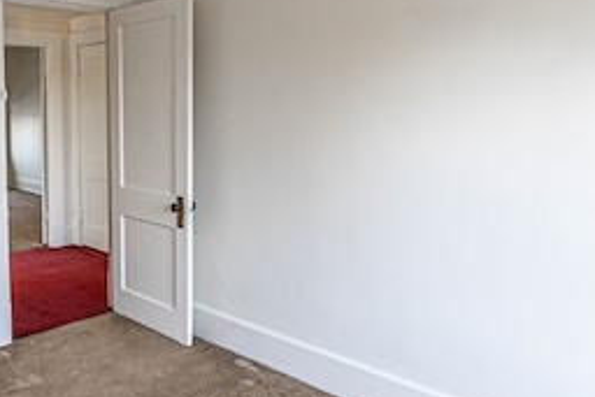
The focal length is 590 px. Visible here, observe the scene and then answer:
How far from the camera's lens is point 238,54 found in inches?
127

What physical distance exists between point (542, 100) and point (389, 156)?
0.65 m

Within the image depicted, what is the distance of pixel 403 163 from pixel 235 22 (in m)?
1.24

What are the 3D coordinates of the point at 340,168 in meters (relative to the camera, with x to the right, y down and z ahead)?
(0.18, -0.16, 2.93)

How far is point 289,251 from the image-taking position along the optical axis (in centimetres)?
318

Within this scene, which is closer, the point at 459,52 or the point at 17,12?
the point at 459,52

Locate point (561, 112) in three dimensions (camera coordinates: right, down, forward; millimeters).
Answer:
(911, -325, 2350)

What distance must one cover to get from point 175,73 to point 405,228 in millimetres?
1499

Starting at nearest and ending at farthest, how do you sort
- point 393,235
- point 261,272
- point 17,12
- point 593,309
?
point 593,309 → point 393,235 → point 261,272 → point 17,12

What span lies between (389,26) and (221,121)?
3.69 feet

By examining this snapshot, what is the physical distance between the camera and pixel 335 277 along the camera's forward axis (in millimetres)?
3022

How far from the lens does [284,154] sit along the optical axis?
3.12 meters

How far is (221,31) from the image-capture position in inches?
130

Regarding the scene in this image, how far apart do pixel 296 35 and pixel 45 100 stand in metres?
3.53

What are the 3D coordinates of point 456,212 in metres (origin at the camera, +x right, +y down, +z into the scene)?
(0.62, 0.04, 2.63)

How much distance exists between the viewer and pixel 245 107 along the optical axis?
3.26 metres

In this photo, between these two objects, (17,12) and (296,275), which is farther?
(17,12)

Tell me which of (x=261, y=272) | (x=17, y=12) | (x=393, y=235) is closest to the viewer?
(x=393, y=235)

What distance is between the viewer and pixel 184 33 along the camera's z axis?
3.17 meters

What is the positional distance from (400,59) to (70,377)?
2.23 metres

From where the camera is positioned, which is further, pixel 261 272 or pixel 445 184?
pixel 261 272

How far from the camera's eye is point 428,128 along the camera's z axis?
8.71ft

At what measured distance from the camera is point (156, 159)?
3459 millimetres
